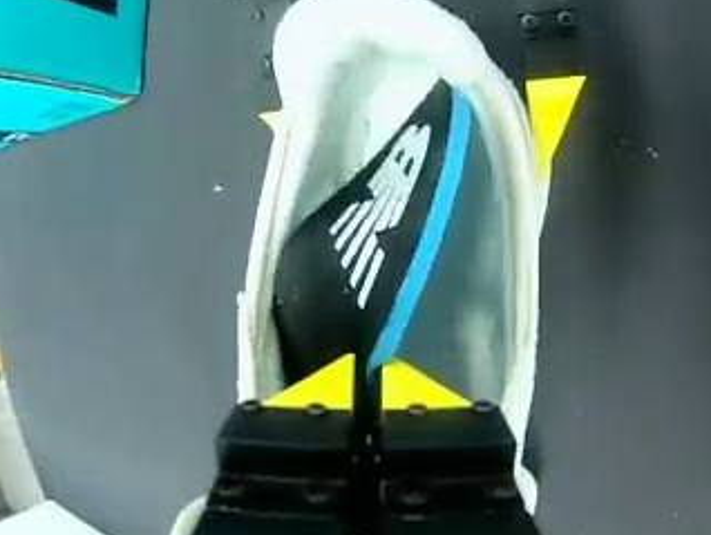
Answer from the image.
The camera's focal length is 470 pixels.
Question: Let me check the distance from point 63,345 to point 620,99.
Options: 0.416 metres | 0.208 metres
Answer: 0.416 metres

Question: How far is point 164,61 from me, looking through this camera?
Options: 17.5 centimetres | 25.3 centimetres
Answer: 25.3 centimetres

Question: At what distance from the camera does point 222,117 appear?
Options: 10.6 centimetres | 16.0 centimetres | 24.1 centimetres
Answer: 24.1 centimetres

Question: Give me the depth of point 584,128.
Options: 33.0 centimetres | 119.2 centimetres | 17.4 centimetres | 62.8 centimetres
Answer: 17.4 centimetres

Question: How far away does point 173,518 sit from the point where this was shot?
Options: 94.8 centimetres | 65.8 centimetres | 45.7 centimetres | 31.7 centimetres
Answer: 31.7 centimetres

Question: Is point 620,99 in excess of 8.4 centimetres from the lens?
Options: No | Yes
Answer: Yes

